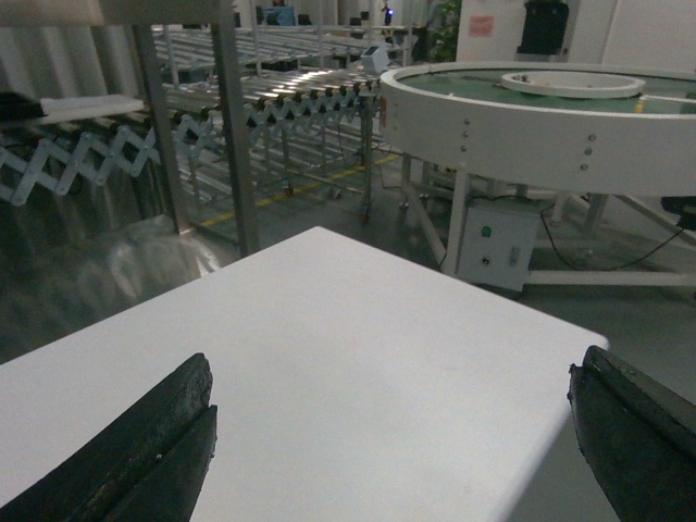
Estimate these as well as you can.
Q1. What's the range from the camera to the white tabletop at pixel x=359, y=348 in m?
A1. 0.514 m or so.

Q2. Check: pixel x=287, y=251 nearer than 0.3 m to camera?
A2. No

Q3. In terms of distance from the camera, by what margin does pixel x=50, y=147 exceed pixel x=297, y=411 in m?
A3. Just about 0.732 m.

